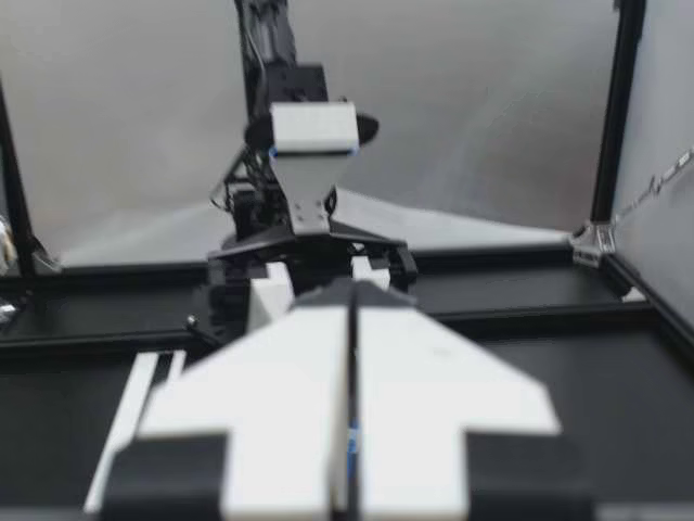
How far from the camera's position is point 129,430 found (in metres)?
0.593
